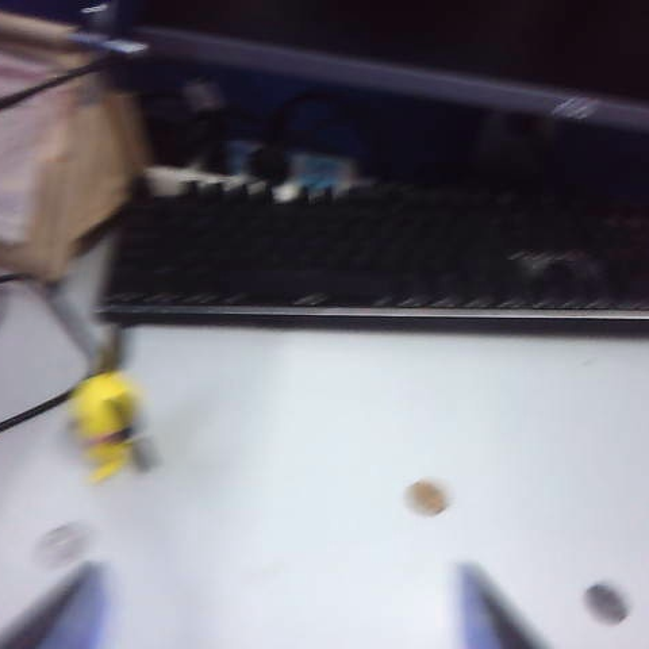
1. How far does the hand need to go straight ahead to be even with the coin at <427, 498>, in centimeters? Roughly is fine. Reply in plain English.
To be level with the coin at <427, 498>, the gripper must still advance 17 cm.
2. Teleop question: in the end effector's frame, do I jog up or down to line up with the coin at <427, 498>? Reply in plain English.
To aim directly at the coin at <427, 498>, the end effector must shift, in its own frame, down.
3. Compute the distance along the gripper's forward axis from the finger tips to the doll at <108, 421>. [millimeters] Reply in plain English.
Along the tool axis, the doll at <108, 421> sits beyond the tool tip by 154 mm.
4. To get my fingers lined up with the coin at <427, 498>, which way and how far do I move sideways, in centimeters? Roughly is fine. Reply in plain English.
To be in line with the coin at <427, 498>, the fingertips should slide 5 cm right.
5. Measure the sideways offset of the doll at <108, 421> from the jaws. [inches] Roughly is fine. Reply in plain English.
To line the gripper up with the doll at <108, 421>, it needs to move 4 in left.
